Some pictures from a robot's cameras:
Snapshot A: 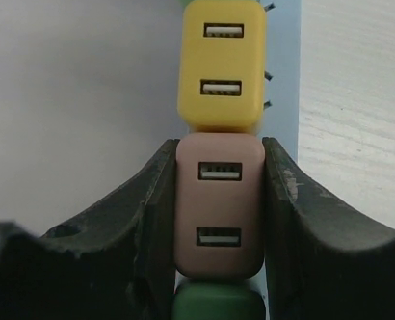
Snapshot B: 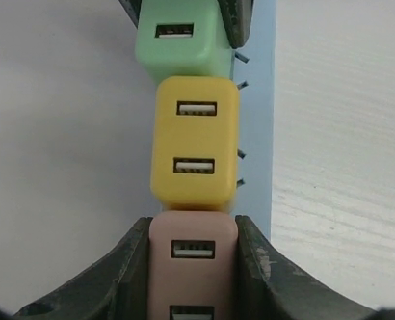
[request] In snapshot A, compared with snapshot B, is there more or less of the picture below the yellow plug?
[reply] More
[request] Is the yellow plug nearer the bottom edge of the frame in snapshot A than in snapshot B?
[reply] No
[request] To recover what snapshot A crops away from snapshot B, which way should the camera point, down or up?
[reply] Up
